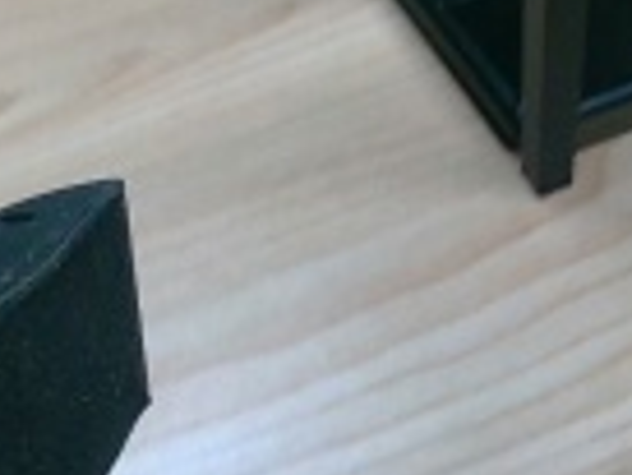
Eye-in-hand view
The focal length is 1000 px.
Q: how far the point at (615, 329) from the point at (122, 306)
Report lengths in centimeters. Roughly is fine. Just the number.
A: 14
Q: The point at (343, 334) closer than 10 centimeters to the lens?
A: No
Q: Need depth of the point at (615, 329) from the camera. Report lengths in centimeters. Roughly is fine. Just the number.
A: 21
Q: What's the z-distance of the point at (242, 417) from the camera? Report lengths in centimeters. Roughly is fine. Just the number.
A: 21
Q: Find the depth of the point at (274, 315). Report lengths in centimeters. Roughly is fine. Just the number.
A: 23
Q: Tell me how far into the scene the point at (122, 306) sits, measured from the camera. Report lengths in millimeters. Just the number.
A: 101
